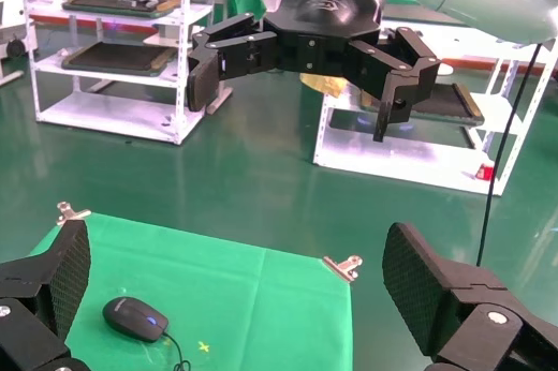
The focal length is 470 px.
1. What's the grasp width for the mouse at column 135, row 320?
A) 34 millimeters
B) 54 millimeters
B
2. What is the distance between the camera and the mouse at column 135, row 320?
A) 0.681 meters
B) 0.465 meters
A
